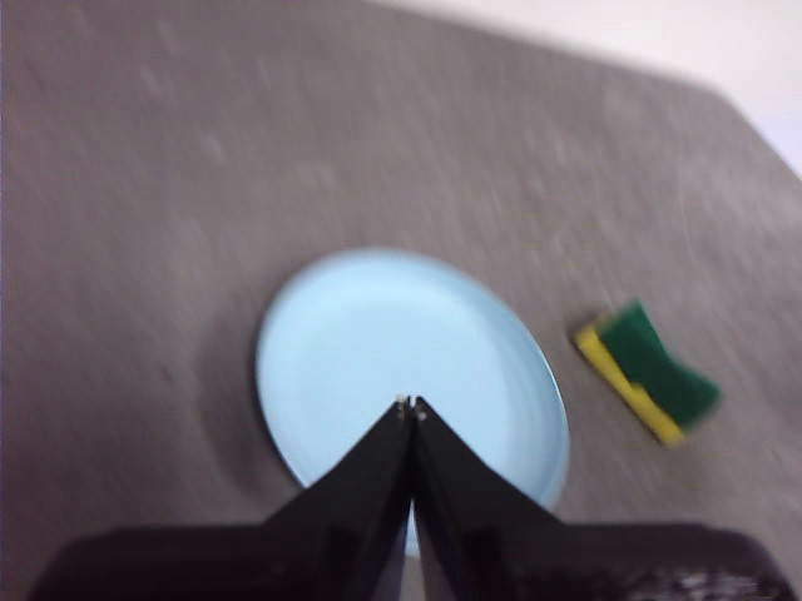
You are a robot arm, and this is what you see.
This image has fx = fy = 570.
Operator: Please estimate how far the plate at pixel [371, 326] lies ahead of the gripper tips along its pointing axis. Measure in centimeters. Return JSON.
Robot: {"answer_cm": 23.4}
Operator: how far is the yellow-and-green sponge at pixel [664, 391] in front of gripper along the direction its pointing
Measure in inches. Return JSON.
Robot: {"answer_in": 10.3}
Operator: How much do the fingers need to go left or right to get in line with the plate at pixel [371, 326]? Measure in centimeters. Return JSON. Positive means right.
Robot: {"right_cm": -2.6}
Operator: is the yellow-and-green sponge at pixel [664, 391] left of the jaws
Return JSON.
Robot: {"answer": false}
